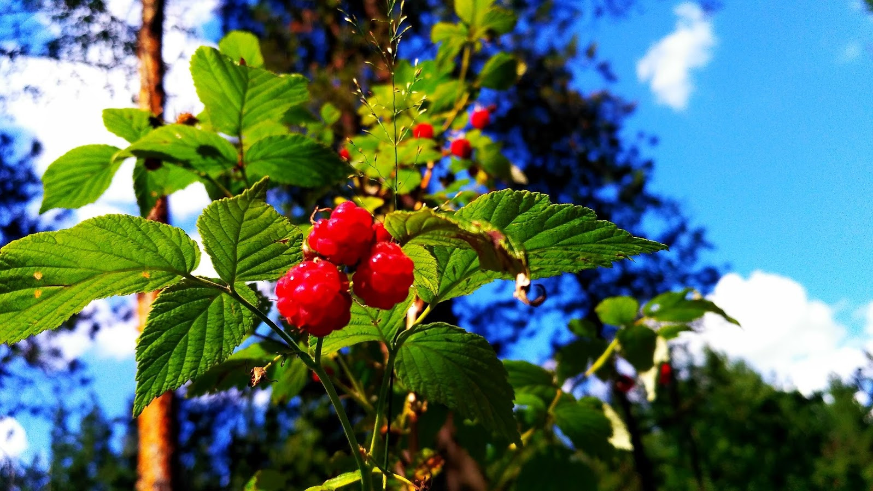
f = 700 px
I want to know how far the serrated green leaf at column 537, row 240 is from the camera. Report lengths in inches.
6 inches
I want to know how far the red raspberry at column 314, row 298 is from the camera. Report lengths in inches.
6 inches
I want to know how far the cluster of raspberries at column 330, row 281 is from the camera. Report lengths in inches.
6 inches
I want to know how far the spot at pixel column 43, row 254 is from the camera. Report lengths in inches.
6 inches
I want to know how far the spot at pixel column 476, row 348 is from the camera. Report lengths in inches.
7 inches
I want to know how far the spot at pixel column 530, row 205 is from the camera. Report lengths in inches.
6 inches
